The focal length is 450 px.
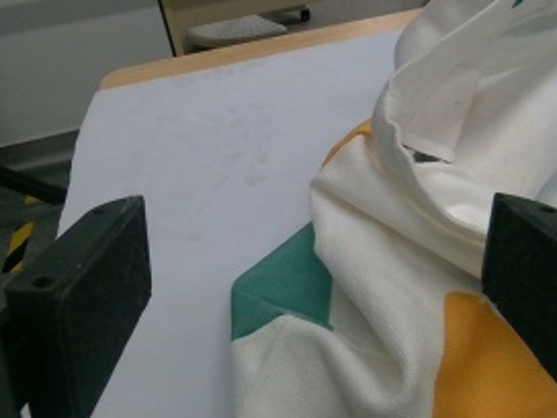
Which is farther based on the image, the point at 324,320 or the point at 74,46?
the point at 74,46

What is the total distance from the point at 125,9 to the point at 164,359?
1.211 metres

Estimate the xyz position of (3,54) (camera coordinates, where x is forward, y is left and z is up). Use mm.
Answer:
(1212, 772, 434)

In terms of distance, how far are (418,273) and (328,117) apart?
16.5cm

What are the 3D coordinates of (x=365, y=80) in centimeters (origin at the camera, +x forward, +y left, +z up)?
(34.1, -6.7, 9.9)

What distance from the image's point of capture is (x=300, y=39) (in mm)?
480

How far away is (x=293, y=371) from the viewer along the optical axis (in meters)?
0.208

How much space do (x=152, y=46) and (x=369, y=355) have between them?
4.214 ft

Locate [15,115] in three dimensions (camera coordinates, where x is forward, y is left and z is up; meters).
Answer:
(1.309, 0.792, 0.280)

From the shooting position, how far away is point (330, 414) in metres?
0.187

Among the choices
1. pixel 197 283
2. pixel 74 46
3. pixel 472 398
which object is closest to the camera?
pixel 472 398

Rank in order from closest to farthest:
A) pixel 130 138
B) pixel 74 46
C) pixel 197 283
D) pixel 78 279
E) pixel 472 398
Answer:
1. pixel 78 279
2. pixel 472 398
3. pixel 197 283
4. pixel 130 138
5. pixel 74 46

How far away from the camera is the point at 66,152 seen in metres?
1.384

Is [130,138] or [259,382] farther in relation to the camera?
[130,138]

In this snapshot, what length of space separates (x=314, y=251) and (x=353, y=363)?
0.072 m

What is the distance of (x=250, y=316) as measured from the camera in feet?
0.785

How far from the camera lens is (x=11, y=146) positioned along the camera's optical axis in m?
1.360

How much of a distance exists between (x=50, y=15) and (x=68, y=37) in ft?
0.231

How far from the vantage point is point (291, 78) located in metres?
0.399

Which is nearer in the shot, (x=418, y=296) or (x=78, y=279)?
(x=78, y=279)

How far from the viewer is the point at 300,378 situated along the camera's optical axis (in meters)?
0.205

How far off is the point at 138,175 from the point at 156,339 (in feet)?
0.631

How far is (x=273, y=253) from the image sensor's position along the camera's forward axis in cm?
26.5
